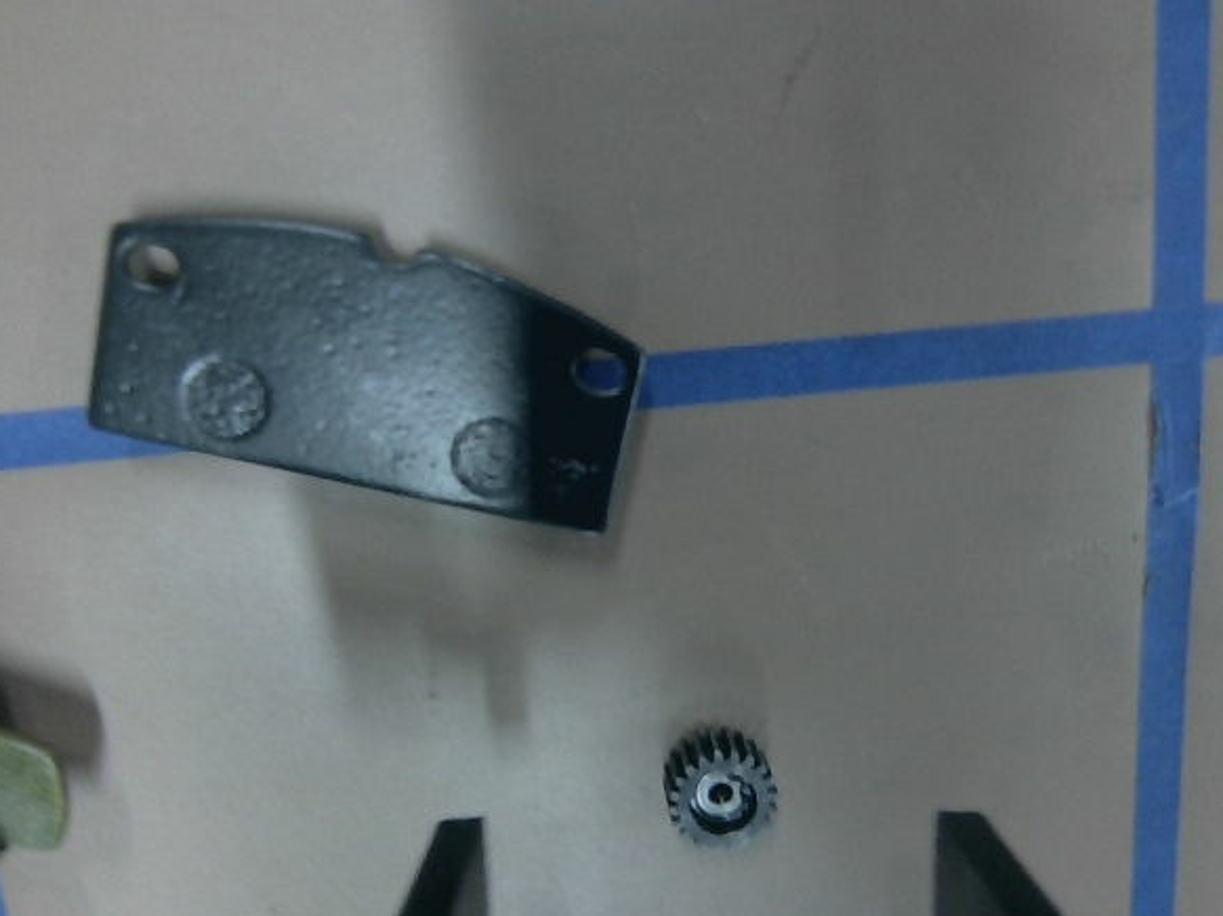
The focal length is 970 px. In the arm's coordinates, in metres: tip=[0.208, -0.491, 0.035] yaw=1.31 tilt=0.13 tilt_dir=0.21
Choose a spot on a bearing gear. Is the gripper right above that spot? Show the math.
Bearing gear: pixel (717, 772)
Going straight down, the gripper lands at: (685, 763)
Gap right in the image ≈ 0.007 m
Gap up in the image ≈ -0.001 m
Image right, in the arm's axes = (cos(yaw), sin(yaw)) = (cos(1.31), sin(1.31)) = (0.258, 0.966)
Image up, in the arm's axes = (-sin(yaw), cos(yaw)) = (-0.966, 0.258)
Move = gap right * image right + gap up * image up = 0.007 * (0.258, 0.966) + (-0.001) * (-0.966, 0.258) = (0.003, 0.007) m
Target = tip + move = (0.208, -0.491) + (0.003, 0.007) = (0.211, -0.484) m
Distance to move = sqrt(0.003^2 + 0.007^2) = 0.008 m
Lined up (within 0.02 m)? 0.008 < 0.02, so yes
